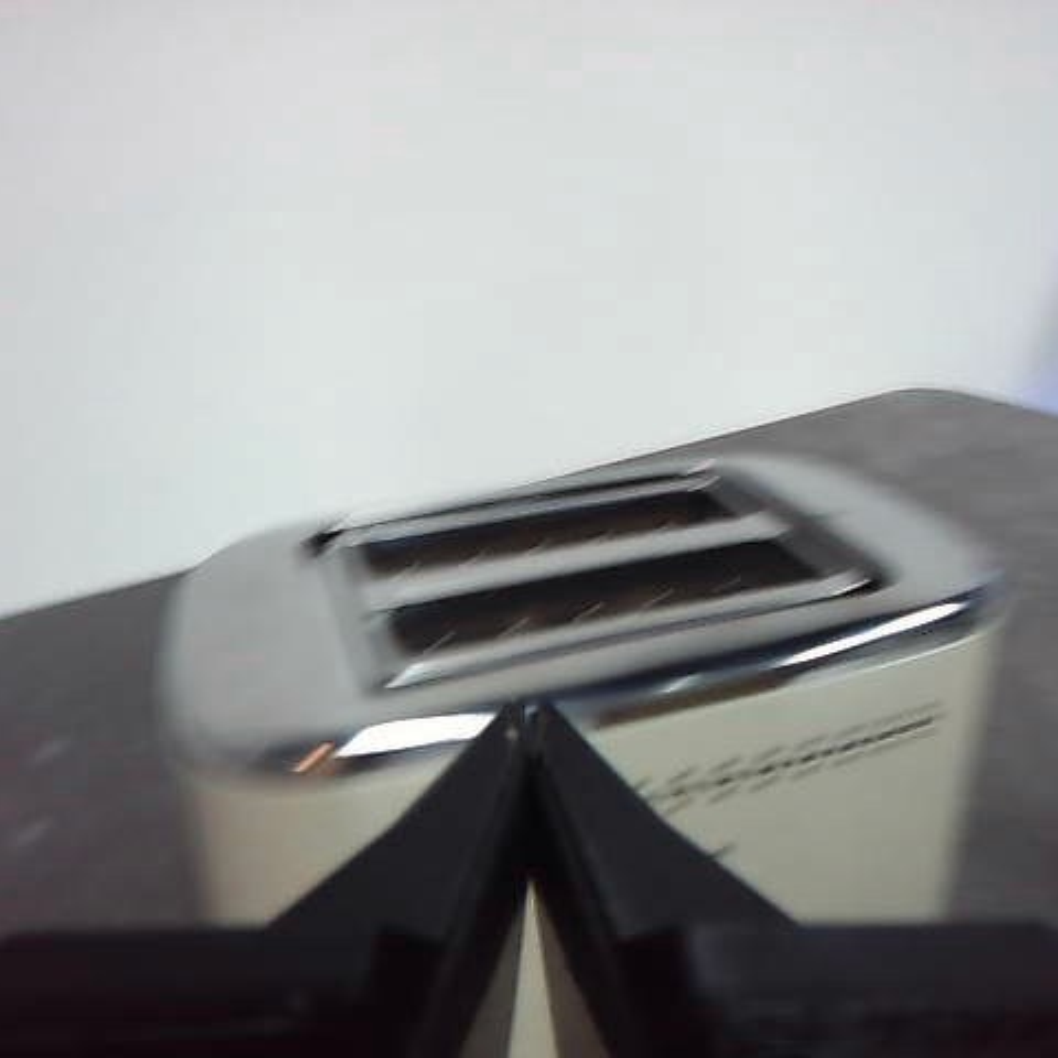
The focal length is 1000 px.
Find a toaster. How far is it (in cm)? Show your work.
Position in the image: (759, 629)
Edges: (161, 690), (984, 685)
Apparent size = sqrt((984 - 161)^2 + (690 - 685)^2) = 823 px
Real size ≈ 23.2 cm
Depth = focal length * real size / apparent size = 1000 * 23.2 / 823 = 28.2 cm
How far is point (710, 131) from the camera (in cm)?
81.6
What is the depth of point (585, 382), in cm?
86.3
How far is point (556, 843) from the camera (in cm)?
9.7
